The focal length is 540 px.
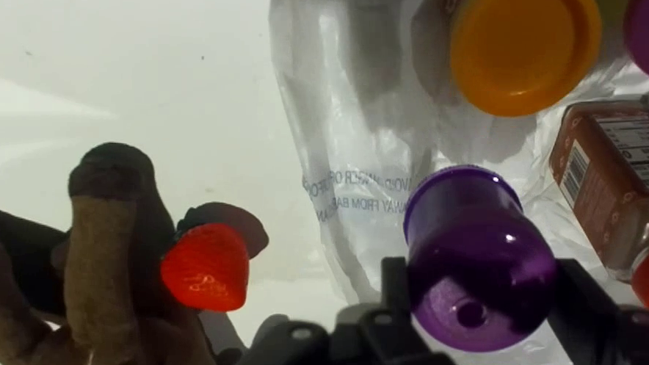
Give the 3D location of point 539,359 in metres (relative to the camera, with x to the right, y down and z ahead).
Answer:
(0.126, 0.104, 0.298)

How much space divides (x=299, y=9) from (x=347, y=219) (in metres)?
0.089

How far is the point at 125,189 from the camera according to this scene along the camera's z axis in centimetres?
25.5

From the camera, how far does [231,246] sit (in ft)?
0.908

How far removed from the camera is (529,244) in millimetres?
148

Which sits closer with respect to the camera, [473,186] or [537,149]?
[473,186]

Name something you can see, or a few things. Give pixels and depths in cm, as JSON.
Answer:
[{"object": "orange-lidded cup", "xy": [526, 42], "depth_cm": 17.7}, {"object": "plain purple cup", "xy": [473, 233], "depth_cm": 15.0}]

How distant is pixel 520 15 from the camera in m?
0.172

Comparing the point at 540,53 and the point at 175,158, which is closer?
the point at 540,53

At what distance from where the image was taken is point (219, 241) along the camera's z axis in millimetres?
274

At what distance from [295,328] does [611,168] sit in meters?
0.165

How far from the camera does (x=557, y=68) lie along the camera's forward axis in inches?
7.20

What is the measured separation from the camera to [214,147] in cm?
26.7

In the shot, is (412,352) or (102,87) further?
(102,87)

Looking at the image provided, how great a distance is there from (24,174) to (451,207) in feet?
0.684

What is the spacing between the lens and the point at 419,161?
220 millimetres

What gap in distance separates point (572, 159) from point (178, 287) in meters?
0.200

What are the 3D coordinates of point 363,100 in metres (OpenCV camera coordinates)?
(0.014, -0.030, 0.198)
